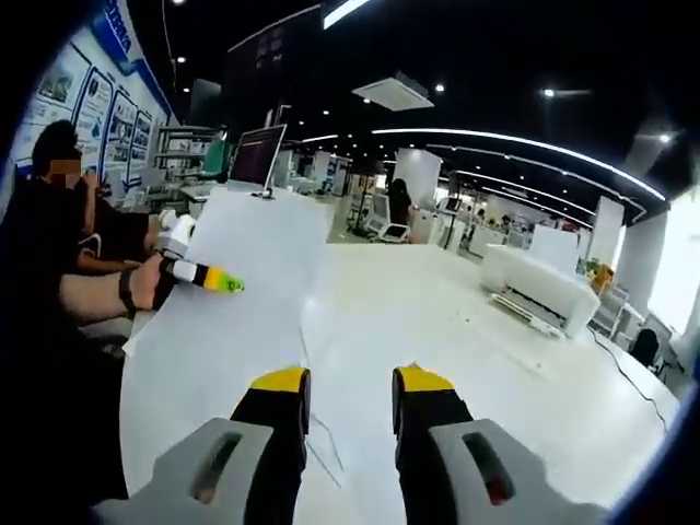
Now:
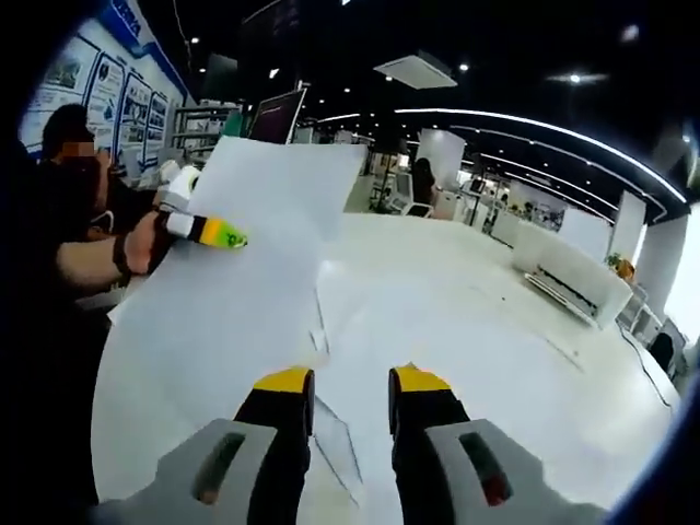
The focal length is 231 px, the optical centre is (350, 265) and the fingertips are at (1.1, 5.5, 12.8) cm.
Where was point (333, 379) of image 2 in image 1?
[320, 397]
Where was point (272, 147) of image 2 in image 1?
[260, 200]
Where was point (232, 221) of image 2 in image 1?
[230, 269]
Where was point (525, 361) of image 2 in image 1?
[485, 375]
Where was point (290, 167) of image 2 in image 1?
[276, 218]
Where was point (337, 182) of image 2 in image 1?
[317, 231]
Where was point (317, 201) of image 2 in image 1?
[301, 247]
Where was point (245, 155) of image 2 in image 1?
[236, 208]
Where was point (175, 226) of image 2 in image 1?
[180, 272]
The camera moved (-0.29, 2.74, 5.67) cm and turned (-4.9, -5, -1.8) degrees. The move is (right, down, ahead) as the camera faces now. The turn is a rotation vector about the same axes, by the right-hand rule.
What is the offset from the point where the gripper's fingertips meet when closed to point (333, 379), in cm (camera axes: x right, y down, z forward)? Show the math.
In image 1: (320, 397)
Lens distortion: too large to triangulate
Depth ≈ 17.6 cm
Right of the camera ≈ -1.4 cm
Down from the camera ≈ 9.5 cm
Offset = (right, down, depth) - fingertips = (-1.4, 9.5, 17.6) - (1.1, 5.5, 12.8) = (-2.5, 4.0, 4.8) cm
Between the fingers? no
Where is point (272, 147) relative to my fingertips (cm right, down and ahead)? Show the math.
In image 1: (260, 200)
Lens distortion: too large to triangulate
Depth ≈ 22.9 cm
Right of the camera ≈ -8.9 cm
Down from the camera ≈ -13.6 cm
Offset = (right, down, depth) - fingertips = (-8.9, -13.6, 22.9) - (1.1, 5.5, 12.8) = (-10.0, -19.1, 10.1) cm
Between the fingers? no
